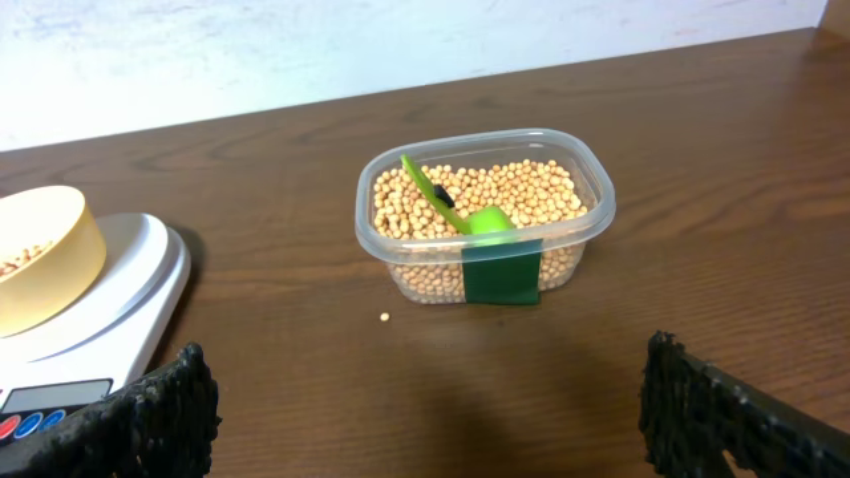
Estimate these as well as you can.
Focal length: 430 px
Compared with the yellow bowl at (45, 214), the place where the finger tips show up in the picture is lower.
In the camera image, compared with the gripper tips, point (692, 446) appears lower.
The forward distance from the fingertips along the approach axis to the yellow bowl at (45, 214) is 23 cm.
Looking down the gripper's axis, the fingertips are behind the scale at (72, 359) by 15 cm.
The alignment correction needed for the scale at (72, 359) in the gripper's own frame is 23 cm to the left and 12 cm down.
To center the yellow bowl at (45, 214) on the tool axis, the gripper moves 29 cm to the left and 5 cm down.
